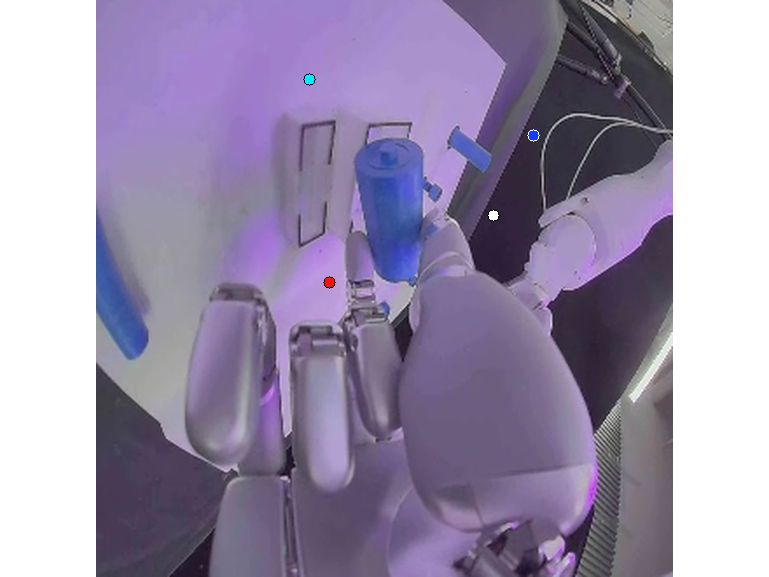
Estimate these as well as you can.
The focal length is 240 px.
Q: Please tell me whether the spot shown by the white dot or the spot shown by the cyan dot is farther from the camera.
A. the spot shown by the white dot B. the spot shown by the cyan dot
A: A.
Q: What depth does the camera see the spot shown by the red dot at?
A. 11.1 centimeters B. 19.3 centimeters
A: B.
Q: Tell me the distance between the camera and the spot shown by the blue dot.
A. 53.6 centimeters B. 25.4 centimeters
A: A.
